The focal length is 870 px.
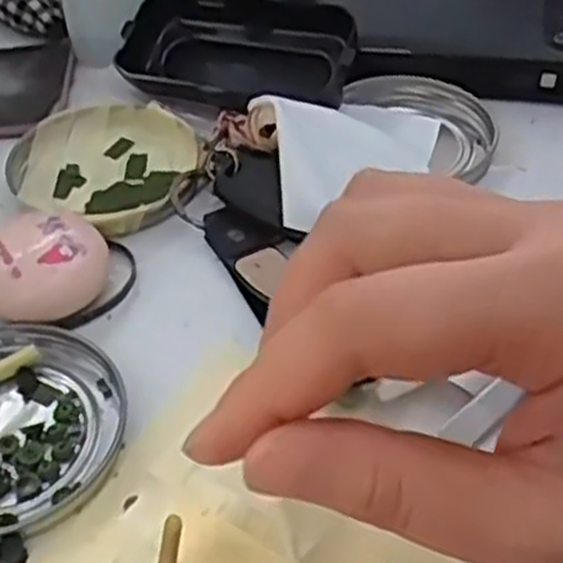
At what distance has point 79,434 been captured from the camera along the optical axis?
0.915ft

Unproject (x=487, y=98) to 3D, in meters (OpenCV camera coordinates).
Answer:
(0.097, -0.086, 0.405)

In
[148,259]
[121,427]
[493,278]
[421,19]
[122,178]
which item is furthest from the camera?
[421,19]

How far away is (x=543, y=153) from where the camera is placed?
0.409m

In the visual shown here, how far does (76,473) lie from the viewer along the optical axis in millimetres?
269

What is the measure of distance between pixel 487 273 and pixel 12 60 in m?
0.338

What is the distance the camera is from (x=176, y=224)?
34.4cm

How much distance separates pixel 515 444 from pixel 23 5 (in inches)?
14.61

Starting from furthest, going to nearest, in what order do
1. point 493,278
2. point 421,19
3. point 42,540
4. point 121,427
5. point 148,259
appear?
point 421,19
point 148,259
point 121,427
point 42,540
point 493,278

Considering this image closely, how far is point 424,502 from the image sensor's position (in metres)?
0.162

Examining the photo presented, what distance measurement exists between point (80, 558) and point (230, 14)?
262 millimetres

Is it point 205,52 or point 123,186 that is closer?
point 123,186

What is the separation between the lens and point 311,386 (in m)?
0.163

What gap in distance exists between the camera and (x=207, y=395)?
28.9cm

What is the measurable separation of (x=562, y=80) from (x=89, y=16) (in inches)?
8.88

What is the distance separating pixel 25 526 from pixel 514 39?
0.960ft

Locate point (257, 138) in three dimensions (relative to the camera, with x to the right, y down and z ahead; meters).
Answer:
(-0.010, -0.057, 0.349)

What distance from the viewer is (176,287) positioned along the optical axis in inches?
12.88

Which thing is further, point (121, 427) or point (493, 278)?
point (121, 427)

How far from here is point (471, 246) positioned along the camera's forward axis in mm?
168

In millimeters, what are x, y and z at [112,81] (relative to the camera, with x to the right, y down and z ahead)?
(-80, -95, 414)

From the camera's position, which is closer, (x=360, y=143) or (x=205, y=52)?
(x=360, y=143)

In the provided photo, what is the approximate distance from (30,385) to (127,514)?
0.200 feet
